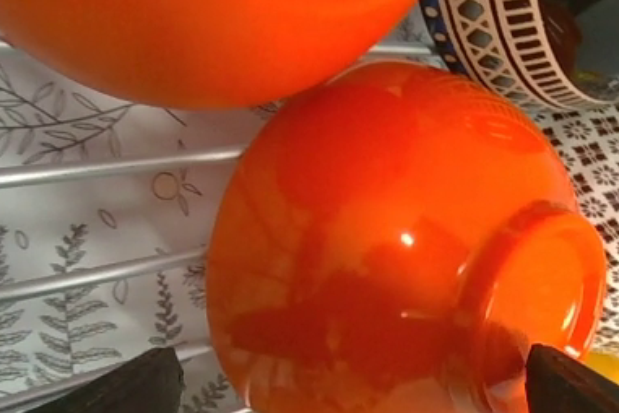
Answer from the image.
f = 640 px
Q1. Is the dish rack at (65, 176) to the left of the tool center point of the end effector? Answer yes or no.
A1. Yes.

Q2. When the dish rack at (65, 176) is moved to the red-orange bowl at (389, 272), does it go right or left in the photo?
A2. Right.

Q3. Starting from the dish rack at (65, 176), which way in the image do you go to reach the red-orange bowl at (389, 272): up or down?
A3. Down.

